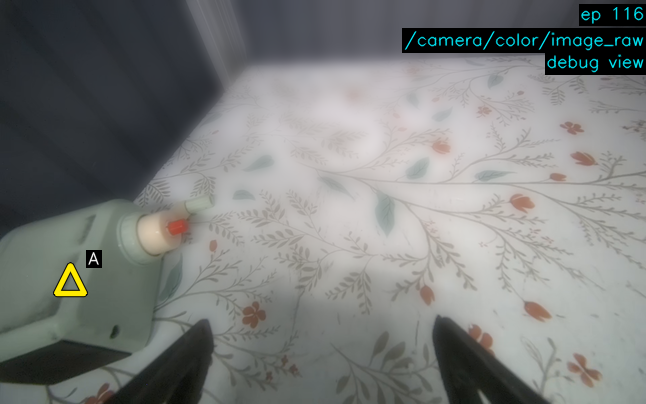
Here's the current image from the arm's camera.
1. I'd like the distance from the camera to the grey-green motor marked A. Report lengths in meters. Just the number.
0.109
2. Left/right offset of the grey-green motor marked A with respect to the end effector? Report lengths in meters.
left by 0.121
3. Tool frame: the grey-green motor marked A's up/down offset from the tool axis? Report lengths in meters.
up by 0.008
